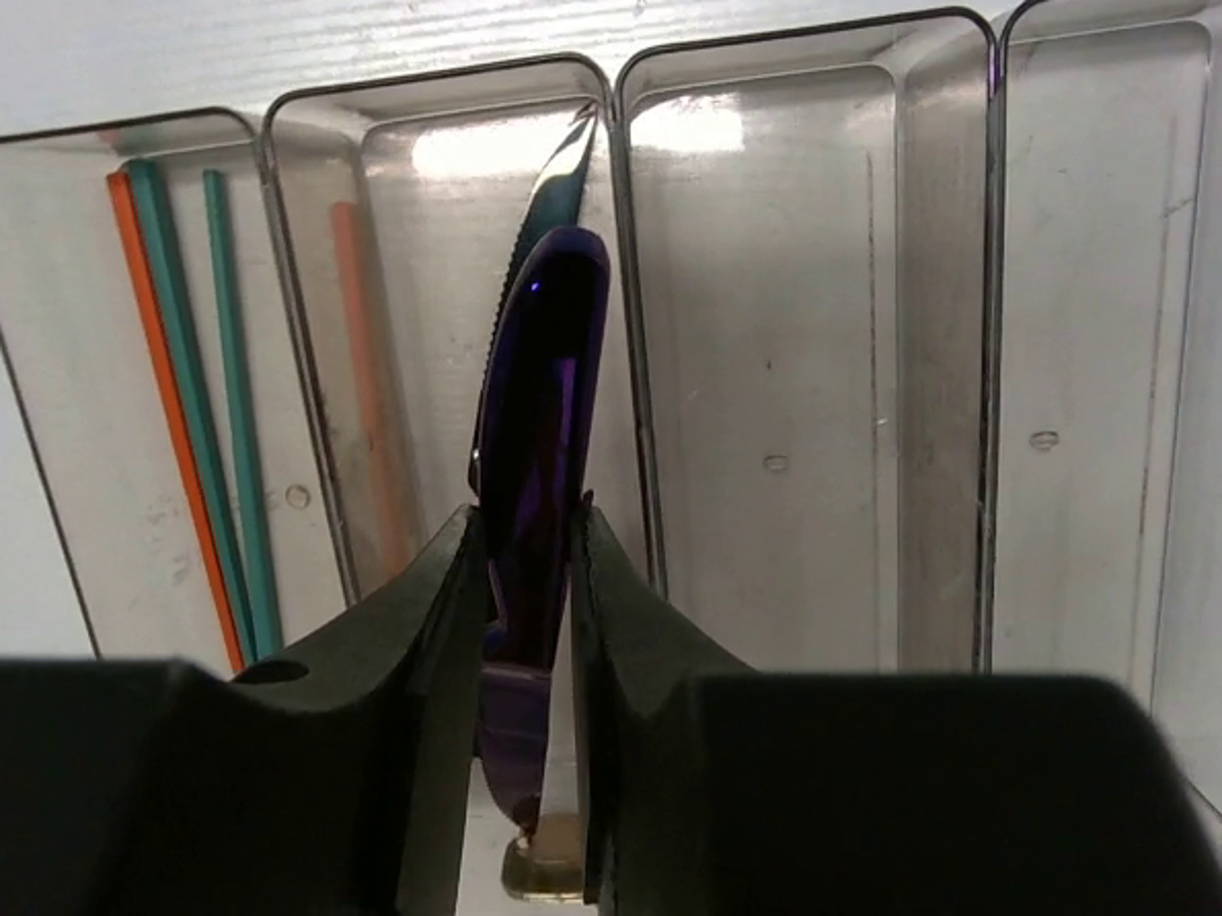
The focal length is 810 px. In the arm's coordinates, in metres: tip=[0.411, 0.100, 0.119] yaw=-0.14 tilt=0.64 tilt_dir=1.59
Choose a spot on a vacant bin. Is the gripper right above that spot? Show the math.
Vacant bin: at (804, 181)
Spot straight below the gripper: (531, 524)
Offset right in the picture ≈ 0.061 m
Offset up in the picture ≈ 0.066 m
Picture right, in the arm's axes = (cos(yaw), sin(yaw)) = (cos(-0.14), sin(-0.14)) = (0.990, -0.140)
Picture up, in the arm's axes = (-sin(yaw), cos(yaw)) = (0.140, 0.990)
Move = offset right × picture right + offset up × picture up = 0.061 × (0.990, -0.140) + 0.066 × (0.140, 0.990) = (0.070, 0.057) m
New position = tip + move = (0.411, 0.100) + (0.070, 0.057) = (0.481, 0.157) m
Distance to move = √(0.070² + 0.057²) = 0.090 m
Lined up (within 0.02 m)? 0.090 ≥ 0.02, so no
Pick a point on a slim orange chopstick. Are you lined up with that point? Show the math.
Slim orange chopstick: at (120, 185)
Spot straight below the gripper: (531, 524)
Offset right in the picture ≈ -0.142 m
Offset up in the picture ≈ 0.065 m
Picture right, in the arm's axes = (cos(yaw), sin(yaw)) = (cos(-0.14), sin(-0.14)) = (0.990, -0.140)
Picture up, in the arm's axes = (-sin(yaw), cos(yaw)) = (0.140, 0.990)
Move = offset right × picture right + offset up × picture up = -0.142 × (0.990, -0.140) + 0.065 × (0.140, 0.990) = (-0.131, 0.084) m
New position = tip + move = (0.411, 0.100) + (-0.131, 0.084) = (0.280, 0.184) m
Distance to move = √((-0.131)² + 0.084²) = 0.156 m
Lined up (within 0.02 m)? 0.156 ≥ 0.02, so no
